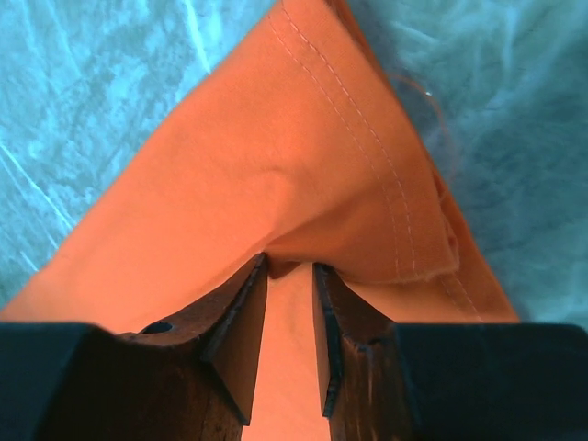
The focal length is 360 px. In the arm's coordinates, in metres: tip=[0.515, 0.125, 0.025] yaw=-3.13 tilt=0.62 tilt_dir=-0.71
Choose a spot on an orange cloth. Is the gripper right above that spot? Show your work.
Orange cloth: pixel (292, 156)
Going straight down, the gripper lands at: (288, 263)
Error right in the picture ≈ 0.003 m
Error up in the picture ≈ 0.045 m
Picture right, in the arm's axes = (cos(yaw), sin(yaw)) = (cos(-3.13), sin(-3.13)) = (-1.000, -0.012)
Picture up, in the arm's axes = (-sin(yaw), cos(yaw)) = (0.012, -1.000)
Move = error right * picture right + error up * picture up = 0.003 * (-1.000, -0.012) + 0.045 * (0.012, -1.000) = (-0.002, -0.045) m
Goal = tip + move = (0.515, 0.125) + (-0.002, -0.045) = (0.513, 0.080) m
Length of the move = sqrt((-0.002)^2 + (-0.045)^2) = 0.045 m
Lined up (within 0.02 m)? 0.045 >= 0.02, so no
